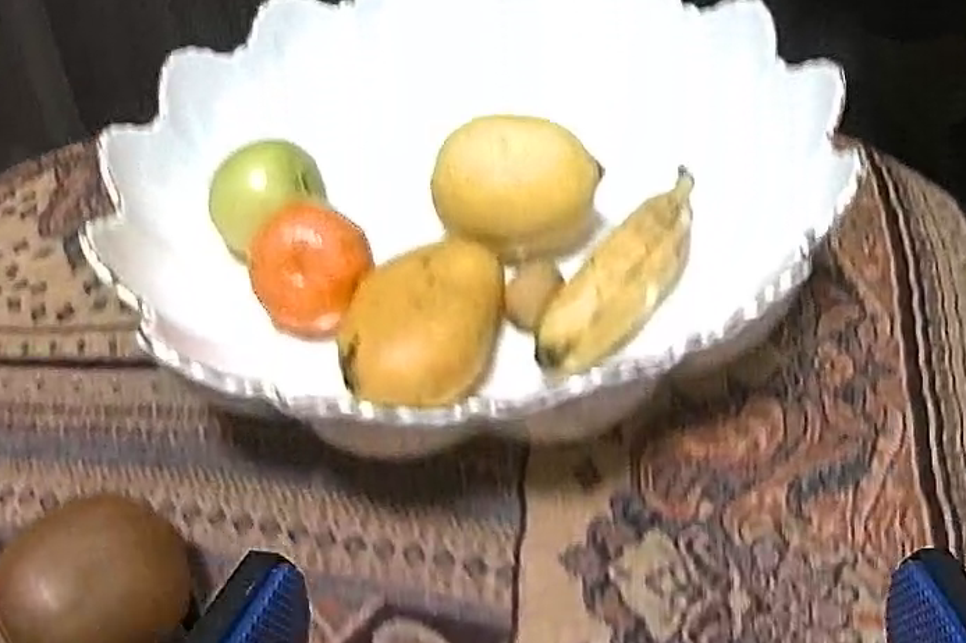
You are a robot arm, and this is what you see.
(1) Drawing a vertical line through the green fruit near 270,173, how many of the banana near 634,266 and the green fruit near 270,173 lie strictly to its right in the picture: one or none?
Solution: One.
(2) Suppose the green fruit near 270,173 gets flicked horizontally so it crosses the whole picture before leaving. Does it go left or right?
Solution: Right.
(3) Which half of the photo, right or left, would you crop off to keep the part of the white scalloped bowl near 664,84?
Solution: Left.
